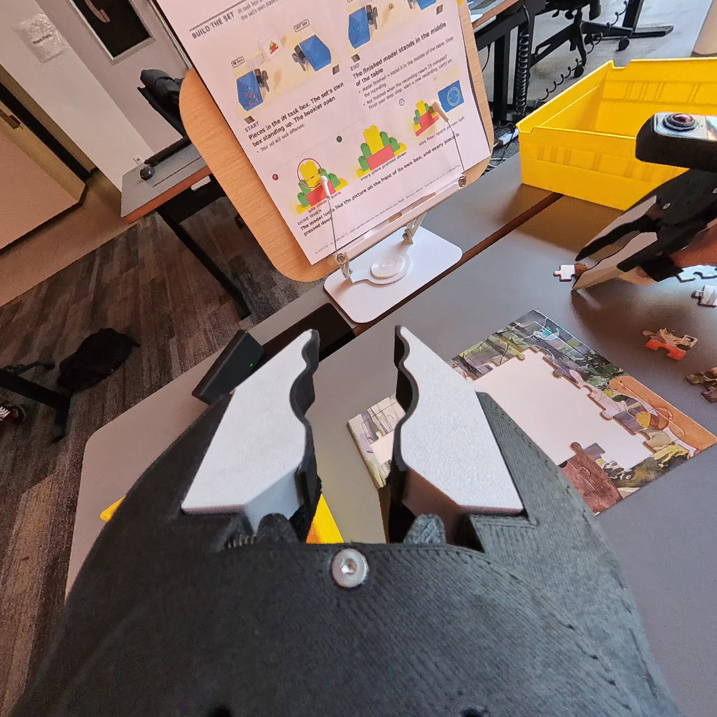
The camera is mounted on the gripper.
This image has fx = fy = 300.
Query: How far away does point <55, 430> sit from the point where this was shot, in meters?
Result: about 1.770 meters
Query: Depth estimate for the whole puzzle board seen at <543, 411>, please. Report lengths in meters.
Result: about 0.334 meters
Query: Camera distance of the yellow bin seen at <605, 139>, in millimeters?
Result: about 416 millimeters
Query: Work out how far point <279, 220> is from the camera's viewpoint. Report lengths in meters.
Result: about 0.366 meters
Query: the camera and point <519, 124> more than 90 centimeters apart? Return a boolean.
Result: false
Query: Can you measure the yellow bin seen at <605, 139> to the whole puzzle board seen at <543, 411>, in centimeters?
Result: about 39.5 centimeters
